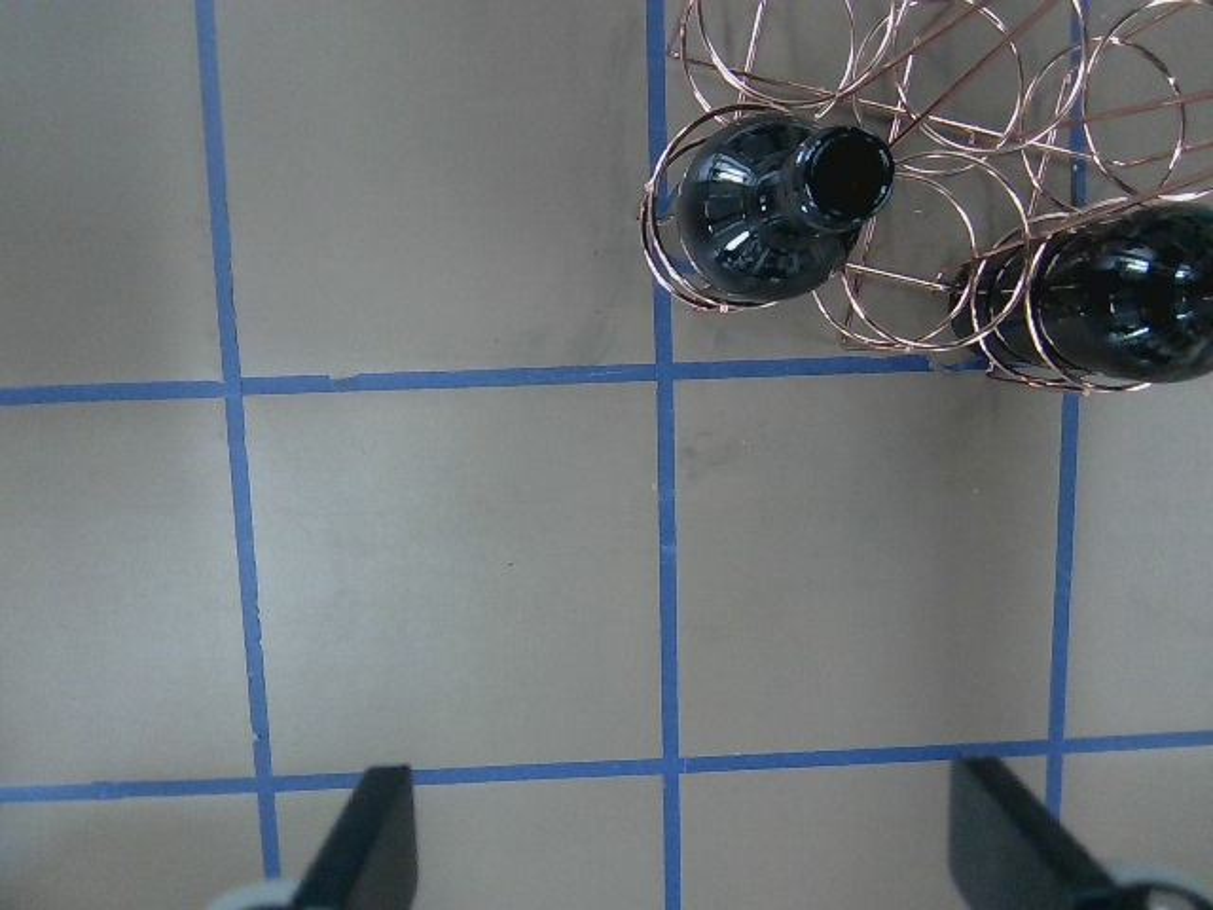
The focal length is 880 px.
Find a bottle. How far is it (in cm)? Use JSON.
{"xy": [764, 207], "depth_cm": 31.2}
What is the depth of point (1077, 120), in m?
0.463
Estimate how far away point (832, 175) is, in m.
0.250
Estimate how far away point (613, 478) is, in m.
0.511
